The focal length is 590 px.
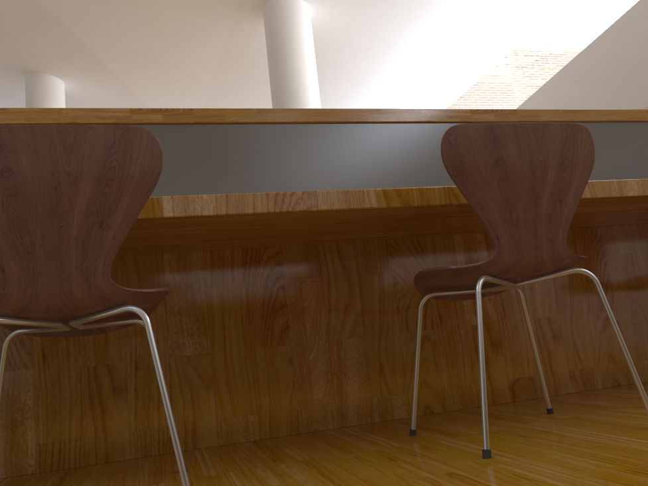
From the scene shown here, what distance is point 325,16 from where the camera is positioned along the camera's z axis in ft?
18.0

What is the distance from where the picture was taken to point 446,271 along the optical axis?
1324 millimetres

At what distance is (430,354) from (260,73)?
5.34m

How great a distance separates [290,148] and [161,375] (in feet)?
3.46

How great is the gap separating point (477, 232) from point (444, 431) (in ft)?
2.34

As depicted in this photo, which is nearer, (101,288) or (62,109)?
(101,288)

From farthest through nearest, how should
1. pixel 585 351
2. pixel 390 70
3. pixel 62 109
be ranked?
pixel 390 70 → pixel 585 351 → pixel 62 109

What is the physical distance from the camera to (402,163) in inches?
79.7

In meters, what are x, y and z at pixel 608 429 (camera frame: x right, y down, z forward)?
(0.63, 0.41, 1.31)

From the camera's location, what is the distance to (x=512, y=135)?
1296 mm

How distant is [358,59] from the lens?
626cm

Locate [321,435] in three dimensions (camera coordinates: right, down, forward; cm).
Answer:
(-1, 54, 166)

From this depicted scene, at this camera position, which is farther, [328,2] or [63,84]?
[63,84]

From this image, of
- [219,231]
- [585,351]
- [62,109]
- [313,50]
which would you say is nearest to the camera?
[219,231]

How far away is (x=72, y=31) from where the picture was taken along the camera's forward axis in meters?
5.81

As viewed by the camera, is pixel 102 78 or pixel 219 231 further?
pixel 102 78

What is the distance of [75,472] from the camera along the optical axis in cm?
148

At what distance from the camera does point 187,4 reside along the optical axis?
5325 millimetres

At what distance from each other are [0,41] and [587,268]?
6.30m

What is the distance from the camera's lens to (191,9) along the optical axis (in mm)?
5409

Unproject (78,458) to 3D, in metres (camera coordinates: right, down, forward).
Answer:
(-0.65, 0.57, 1.55)

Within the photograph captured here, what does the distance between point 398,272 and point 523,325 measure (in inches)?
18.6

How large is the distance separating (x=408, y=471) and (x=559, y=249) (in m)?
0.59
